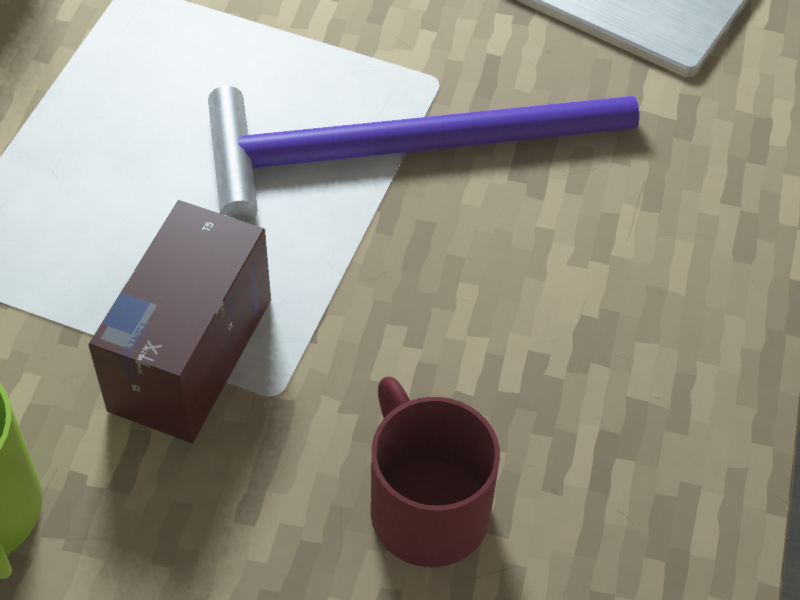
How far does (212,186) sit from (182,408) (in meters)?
0.218

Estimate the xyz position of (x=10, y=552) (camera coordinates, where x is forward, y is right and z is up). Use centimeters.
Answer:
(91.7, -24.1, -15.6)

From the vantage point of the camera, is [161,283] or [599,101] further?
[599,101]

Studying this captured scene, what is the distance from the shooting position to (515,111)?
3.602 feet

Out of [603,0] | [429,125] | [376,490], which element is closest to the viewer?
[376,490]

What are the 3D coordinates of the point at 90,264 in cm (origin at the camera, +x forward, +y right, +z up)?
(104.1, -21.8, 2.5)

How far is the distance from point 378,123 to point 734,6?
31.8cm

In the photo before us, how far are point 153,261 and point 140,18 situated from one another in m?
0.314

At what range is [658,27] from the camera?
117.1 centimetres

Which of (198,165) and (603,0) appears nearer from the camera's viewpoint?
(198,165)

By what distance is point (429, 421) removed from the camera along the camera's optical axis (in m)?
0.915

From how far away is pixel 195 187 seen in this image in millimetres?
1083

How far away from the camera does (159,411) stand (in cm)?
94.2

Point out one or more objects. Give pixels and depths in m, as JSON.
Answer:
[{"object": "box", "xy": [182, 320], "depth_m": 0.917}]

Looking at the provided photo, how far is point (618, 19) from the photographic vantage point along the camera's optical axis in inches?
46.26

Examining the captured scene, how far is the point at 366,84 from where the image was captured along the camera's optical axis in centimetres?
114.4

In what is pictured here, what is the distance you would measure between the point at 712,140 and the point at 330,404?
14.49 inches

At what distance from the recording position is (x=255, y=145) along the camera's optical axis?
1075mm
